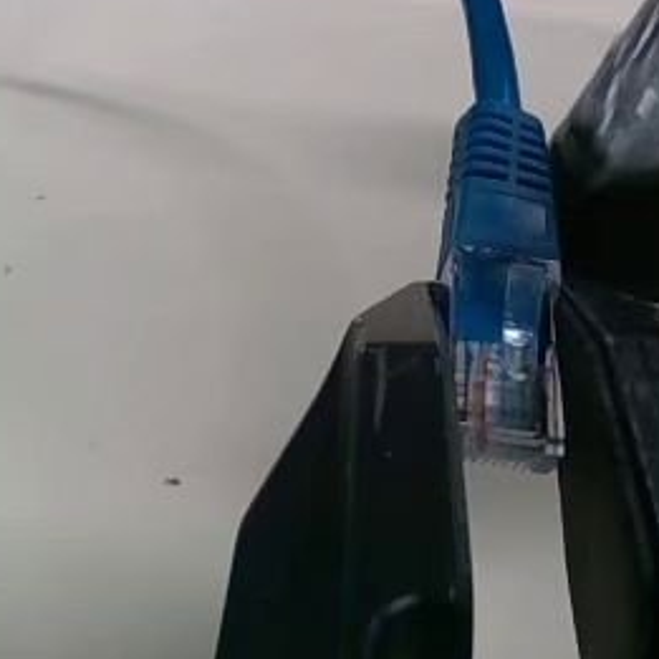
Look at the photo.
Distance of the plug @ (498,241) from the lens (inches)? 3.8 in
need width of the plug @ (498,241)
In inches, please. 0.4 in
